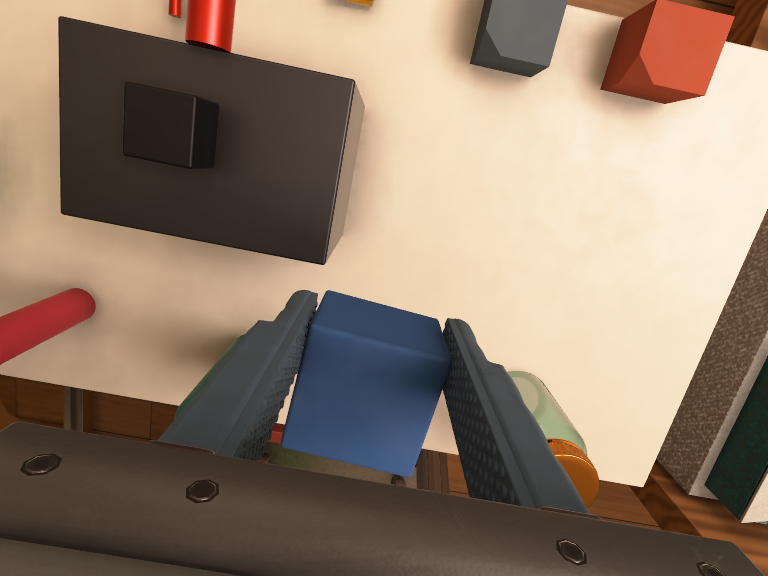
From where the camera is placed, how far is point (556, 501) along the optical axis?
95mm

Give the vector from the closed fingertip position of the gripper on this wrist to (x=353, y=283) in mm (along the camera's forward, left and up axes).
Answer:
(223, 28, 24)

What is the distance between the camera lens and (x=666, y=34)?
0.322m

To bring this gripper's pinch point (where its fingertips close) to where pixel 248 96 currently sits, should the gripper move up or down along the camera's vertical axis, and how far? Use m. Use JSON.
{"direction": "up", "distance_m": 0.138}

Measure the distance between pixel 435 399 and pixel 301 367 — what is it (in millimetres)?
57

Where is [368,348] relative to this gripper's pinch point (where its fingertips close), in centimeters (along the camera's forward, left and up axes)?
(-3.4, 0.4, -0.5)

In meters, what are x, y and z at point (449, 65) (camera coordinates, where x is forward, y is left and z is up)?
(0.374, -0.057, 0.193)

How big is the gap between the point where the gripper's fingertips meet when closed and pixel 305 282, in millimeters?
237

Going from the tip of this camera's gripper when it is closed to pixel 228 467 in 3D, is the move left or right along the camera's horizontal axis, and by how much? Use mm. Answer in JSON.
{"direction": "left", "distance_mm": 23}

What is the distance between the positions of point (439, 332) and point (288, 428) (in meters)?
0.080

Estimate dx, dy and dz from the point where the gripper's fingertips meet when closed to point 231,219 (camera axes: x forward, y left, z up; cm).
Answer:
(8.1, 9.9, 6.5)

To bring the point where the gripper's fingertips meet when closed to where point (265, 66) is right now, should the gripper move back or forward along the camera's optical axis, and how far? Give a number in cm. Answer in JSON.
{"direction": "forward", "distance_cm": 5.5}

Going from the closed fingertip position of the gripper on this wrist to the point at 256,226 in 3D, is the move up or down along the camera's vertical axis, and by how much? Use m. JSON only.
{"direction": "up", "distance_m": 0.061}

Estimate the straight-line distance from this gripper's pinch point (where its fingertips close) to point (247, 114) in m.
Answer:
0.165

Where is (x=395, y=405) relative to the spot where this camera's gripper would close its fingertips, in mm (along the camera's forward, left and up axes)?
(-27, -7, -30)

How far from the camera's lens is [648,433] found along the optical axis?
0.476 m

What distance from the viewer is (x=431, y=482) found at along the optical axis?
0.782 meters

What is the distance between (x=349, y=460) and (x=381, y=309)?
70 millimetres

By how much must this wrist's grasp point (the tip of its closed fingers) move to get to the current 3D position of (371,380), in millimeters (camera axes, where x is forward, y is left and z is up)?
(-30, 2, -19)

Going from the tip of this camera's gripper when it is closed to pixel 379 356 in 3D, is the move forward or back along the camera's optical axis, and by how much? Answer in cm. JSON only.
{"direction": "back", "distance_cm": 3.3}
